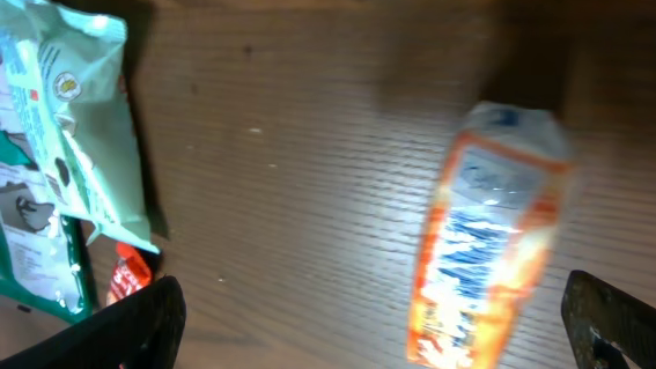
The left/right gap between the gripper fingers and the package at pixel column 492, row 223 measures 1.1 in right.
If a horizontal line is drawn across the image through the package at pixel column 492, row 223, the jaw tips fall below it.
